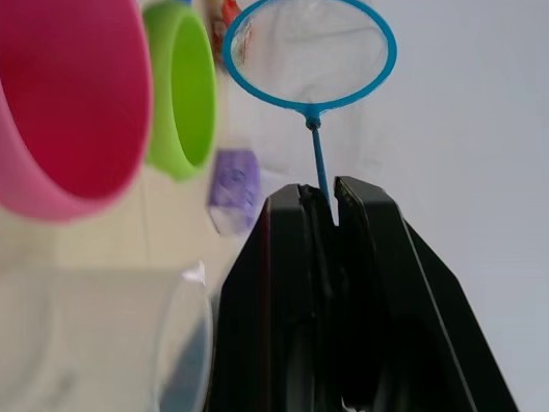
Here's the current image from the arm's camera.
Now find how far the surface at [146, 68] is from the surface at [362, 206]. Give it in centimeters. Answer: Around 14.3cm.
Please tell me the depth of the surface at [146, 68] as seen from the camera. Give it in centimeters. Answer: Approximately 17.7cm.
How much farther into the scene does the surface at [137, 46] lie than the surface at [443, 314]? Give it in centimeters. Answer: 11.4cm behind.
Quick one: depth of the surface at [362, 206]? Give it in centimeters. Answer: 7.0cm, roughly.
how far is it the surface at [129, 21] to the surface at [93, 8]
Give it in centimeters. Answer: That's roughly 1.5cm.
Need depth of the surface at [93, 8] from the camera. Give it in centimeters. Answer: About 16.5cm.
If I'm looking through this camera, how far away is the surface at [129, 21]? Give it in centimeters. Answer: 16.9cm or so.
